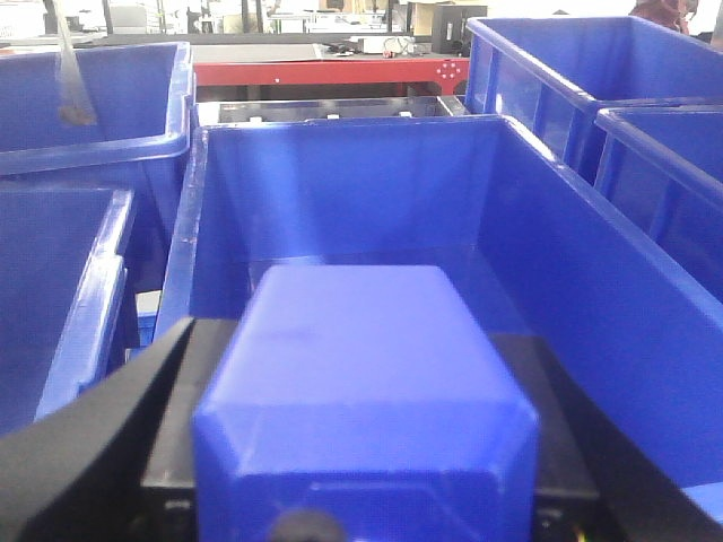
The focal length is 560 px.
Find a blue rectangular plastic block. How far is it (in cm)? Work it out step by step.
Position in the image: (363, 403)
Edge pixels: (199, 403), (528, 403)
Apparent size = 528 − 199 = 329 px
Actual size ≈ 4.1 cm
Depth = focal length × actual size / apparent size = 560 × 4.1 / 329 = 7.0 cm
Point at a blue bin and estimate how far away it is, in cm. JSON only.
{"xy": [546, 72], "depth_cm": 78.9}
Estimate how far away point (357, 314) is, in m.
0.095
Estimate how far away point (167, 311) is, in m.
0.335
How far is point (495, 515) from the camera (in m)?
0.064
